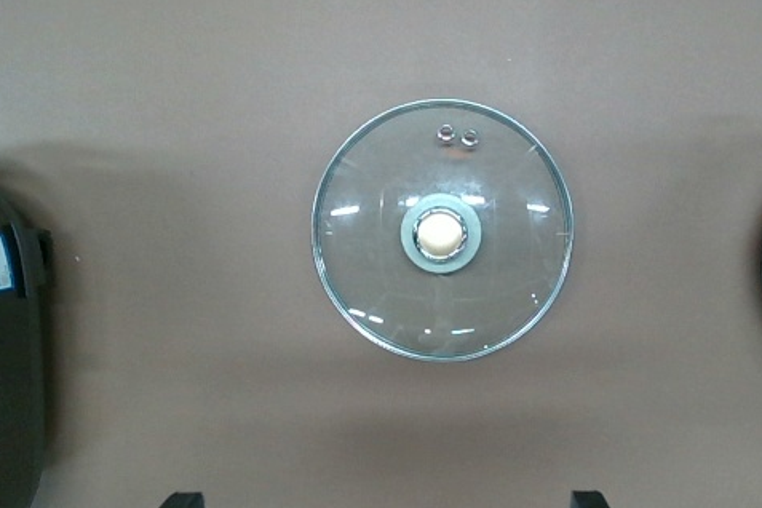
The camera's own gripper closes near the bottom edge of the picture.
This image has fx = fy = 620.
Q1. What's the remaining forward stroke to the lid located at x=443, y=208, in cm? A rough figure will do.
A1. About 38 cm

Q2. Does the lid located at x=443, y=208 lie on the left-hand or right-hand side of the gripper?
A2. Right

